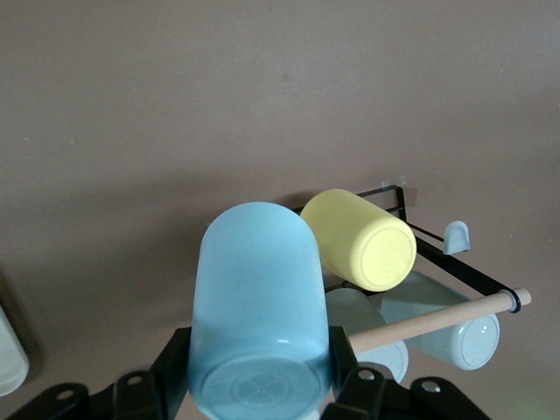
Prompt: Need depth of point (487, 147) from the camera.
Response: Around 16.8 in.

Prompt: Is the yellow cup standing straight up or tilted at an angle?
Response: The yellow cup is tilted at an angle.

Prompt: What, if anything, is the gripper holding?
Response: The gripper is holding a blue cup between its black fingers.

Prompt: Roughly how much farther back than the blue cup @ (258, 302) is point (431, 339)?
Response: Around 6.4 in.

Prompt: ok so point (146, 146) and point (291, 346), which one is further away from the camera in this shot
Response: Point (146, 146).

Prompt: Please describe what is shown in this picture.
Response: A black gripper holds a blue cup in front of a black rack with a wooden rod, which carries a yellow cup and pale blue cups against a plain greyish surface.

